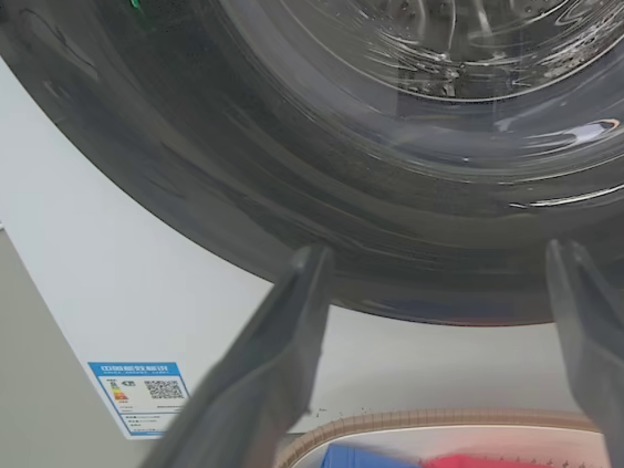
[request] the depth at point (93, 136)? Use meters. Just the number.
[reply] 0.309
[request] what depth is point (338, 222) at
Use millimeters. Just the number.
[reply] 328
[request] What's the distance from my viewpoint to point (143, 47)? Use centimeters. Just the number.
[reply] 28.6
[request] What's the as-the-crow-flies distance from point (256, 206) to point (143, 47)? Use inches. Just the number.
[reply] 3.8
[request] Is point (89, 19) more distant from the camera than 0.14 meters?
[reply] yep
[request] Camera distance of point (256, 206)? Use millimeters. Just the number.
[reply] 325
